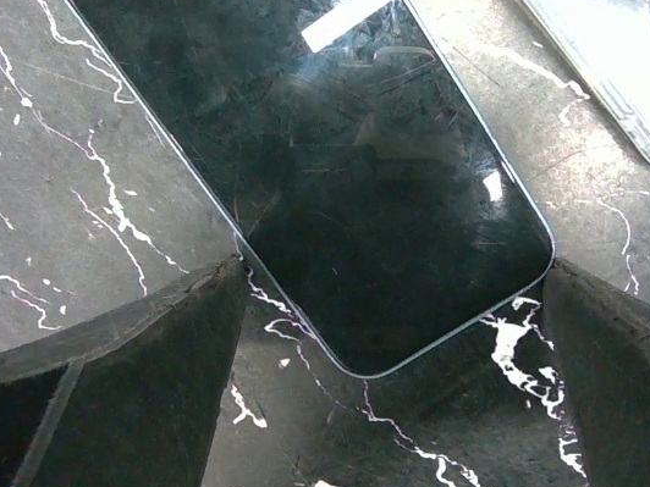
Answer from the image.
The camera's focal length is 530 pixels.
Question: quick check: the dark phone seen at [309, 154] left or right of the tool tip
Answer: Left

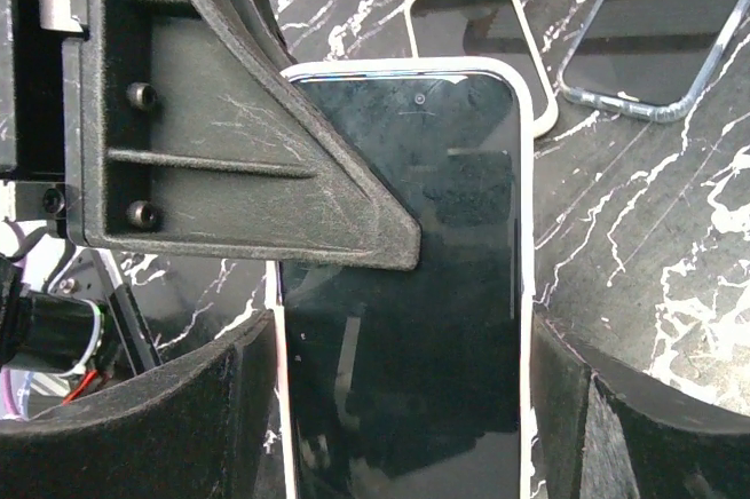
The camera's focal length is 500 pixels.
Question: quick check: the white-rimmed phone case seen at [526, 271] left or right of the tool tip
Answer: Right

